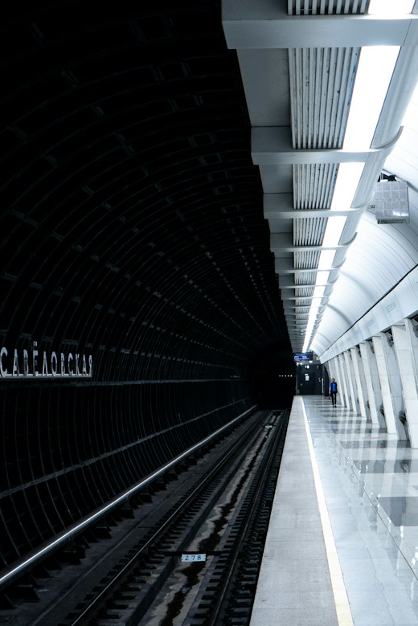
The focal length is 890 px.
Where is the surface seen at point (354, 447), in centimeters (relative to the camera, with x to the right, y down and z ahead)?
(404, 372, 2422)

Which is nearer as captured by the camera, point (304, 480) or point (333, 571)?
point (333, 571)

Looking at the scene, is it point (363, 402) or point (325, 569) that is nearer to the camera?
point (325, 569)

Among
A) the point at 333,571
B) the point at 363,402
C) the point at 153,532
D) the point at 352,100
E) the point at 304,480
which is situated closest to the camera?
the point at 352,100

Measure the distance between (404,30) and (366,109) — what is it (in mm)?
1802

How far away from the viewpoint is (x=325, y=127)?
7264 mm

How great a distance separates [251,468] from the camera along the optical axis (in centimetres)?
2486

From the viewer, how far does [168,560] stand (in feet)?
40.6

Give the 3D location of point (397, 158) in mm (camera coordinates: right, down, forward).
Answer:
(2699, -2202, 12659)

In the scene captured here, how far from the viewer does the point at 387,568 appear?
869cm

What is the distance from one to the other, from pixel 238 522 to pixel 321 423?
21313 mm

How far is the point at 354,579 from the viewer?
829 centimetres

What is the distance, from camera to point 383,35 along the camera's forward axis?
4.74 meters

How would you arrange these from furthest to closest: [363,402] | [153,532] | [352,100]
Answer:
[363,402]
[153,532]
[352,100]

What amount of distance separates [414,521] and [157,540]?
3.87 metres

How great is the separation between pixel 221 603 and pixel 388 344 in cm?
1997

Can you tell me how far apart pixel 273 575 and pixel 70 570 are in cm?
410

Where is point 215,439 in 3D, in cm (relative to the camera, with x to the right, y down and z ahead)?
(25, 511, 3535)

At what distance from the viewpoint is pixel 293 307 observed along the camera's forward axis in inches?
1169

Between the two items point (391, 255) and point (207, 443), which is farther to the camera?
point (207, 443)

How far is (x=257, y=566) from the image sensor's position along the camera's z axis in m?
11.5

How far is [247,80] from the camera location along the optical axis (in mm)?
6601

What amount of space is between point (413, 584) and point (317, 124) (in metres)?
4.24
